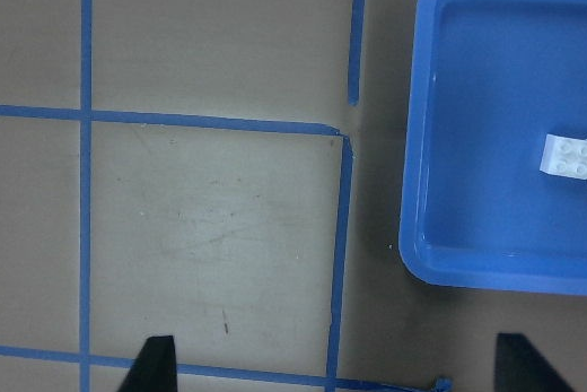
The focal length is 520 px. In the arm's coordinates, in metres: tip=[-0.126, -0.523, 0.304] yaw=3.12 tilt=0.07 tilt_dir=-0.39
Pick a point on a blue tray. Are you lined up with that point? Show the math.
Blue tray: pixel (532, 51)
Going straight down, the gripper lands at: (336, 185)
Gap right in the picture ≈ 0.167 m
Gap up in the picture ≈ 0.114 m
Picture right, in the arm's axes = (cos(yaw), sin(yaw)) = (cos(3.12), sin(3.12)) = (-1.000, 0.022)
Picture up, in the arm's axes = (-sin(yaw), cos(yaw)) = (-0.022, -1.000)
Move = gap right × picture right + gap up × picture up = 0.167 × (-1.000, 0.022) + 0.114 × (-0.022, -1.000) = (-0.170, -0.110) m
New position = tip + move = (-0.126, -0.523) + (-0.170, -0.110) = (-0.296, -0.633) m
Length of the move = √((-0.170)² + (-0.110)²) = 0.202 m
Lined up (within 0.02 m)? 0.202 ≥ 0.02, so no
